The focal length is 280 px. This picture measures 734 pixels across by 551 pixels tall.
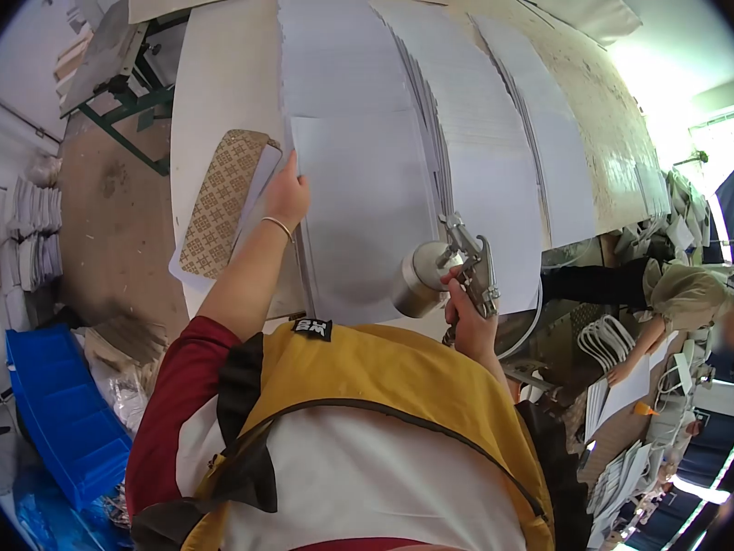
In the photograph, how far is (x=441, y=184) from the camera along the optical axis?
22.37 inches

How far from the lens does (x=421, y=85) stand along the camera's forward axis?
534mm

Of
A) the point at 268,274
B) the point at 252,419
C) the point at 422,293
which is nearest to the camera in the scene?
the point at 252,419

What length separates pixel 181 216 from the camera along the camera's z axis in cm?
46.5

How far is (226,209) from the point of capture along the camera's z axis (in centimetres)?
48.1

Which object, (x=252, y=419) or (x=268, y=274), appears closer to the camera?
(x=252, y=419)

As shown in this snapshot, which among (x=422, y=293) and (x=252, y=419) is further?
(x=422, y=293)

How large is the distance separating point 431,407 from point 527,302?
556mm

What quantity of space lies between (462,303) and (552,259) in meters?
1.54

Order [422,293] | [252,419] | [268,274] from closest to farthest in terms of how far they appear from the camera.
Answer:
[252,419]
[268,274]
[422,293]

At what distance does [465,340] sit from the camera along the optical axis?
1.096 ft

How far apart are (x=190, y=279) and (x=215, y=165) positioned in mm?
233

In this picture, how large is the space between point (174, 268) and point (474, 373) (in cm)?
54.2

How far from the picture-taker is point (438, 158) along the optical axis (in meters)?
0.55

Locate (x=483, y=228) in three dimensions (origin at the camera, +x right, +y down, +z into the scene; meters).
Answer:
(0.245, -0.097, 0.551)

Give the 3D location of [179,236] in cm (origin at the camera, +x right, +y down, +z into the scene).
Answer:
(-37.2, -7.6, 46.6)

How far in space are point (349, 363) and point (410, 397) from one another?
61 millimetres

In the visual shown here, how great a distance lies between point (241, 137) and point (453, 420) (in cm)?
59.6

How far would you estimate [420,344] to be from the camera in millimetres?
301

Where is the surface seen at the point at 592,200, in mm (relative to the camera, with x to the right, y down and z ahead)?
(752, -245, 693)

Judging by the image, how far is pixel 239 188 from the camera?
0.49 meters

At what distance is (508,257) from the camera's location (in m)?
0.58
